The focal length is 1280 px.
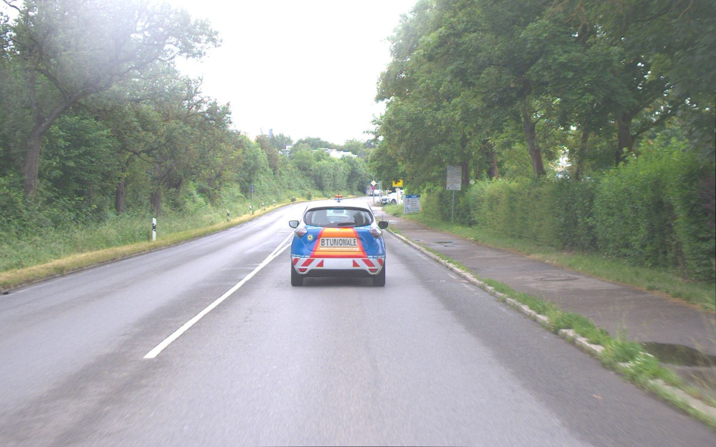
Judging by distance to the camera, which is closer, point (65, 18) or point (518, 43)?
point (518, 43)

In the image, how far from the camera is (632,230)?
1093 inches

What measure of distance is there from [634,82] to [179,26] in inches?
634

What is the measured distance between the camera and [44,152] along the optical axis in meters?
42.6

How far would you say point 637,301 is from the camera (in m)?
18.0

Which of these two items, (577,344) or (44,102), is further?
(44,102)

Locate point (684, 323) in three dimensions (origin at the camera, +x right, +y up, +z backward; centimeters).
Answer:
(385, -121, -1496)

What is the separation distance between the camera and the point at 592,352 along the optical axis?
508 inches

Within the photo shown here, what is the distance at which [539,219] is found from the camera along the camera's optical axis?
139 feet

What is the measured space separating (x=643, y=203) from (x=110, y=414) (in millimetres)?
18975

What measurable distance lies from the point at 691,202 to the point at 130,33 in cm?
2388

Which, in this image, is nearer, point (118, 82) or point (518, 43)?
point (518, 43)

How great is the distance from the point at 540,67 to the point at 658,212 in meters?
9.12

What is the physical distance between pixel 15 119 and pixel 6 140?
48.1 inches

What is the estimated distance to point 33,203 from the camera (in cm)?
4133

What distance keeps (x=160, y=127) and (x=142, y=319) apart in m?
41.3

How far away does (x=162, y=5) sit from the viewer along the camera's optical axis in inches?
1613

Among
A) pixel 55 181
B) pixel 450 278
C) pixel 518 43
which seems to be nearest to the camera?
pixel 450 278

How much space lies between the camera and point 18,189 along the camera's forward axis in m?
41.5

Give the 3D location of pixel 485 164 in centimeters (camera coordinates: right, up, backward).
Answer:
(698, 294, -6869)

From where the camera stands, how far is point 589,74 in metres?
30.7

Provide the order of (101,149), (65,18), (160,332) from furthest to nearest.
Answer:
(101,149) → (65,18) → (160,332)

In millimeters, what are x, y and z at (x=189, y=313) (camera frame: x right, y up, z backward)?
(-2205, -1251, -16932)
